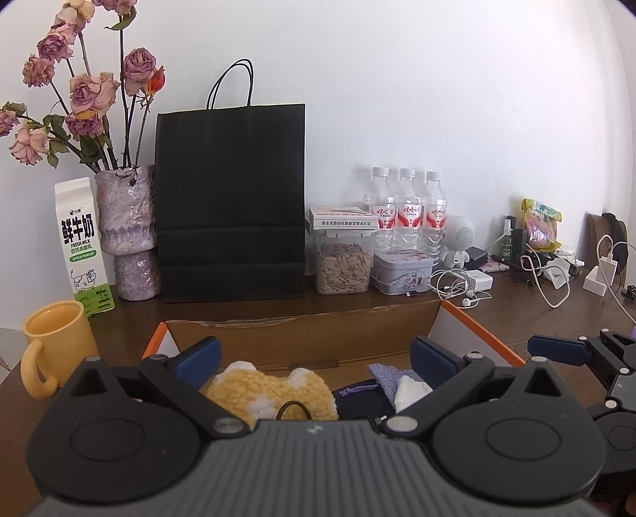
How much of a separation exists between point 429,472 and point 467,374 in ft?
0.149

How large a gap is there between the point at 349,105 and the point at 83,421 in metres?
0.622

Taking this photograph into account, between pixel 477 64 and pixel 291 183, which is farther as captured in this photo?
pixel 477 64

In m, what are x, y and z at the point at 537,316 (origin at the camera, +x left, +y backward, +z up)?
(-0.404, -0.426, -0.093)

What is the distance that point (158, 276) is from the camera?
1.640 ft

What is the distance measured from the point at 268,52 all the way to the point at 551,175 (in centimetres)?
86.9

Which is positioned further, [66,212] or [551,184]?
[551,184]

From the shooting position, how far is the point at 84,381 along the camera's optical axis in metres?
0.066

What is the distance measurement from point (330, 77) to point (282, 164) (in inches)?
9.49

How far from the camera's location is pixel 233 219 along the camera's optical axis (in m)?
0.465

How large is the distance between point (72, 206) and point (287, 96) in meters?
0.440

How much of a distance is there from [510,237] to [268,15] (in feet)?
2.572

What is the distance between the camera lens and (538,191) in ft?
2.247

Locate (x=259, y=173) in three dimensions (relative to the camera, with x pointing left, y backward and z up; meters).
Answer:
(0.089, -0.450, 0.145)

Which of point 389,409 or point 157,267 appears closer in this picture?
point 389,409

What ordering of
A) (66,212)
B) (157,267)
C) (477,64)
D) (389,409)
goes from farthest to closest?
(477,64)
(157,267)
(66,212)
(389,409)

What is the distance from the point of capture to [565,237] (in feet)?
2.515

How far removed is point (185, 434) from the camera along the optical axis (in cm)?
5.2

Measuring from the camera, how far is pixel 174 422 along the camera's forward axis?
55mm

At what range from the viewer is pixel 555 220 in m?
0.695

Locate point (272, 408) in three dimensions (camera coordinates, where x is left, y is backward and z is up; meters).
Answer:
(0.030, -0.185, -0.097)

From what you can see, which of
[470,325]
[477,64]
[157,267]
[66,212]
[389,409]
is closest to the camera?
[389,409]

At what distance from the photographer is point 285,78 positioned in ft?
1.638
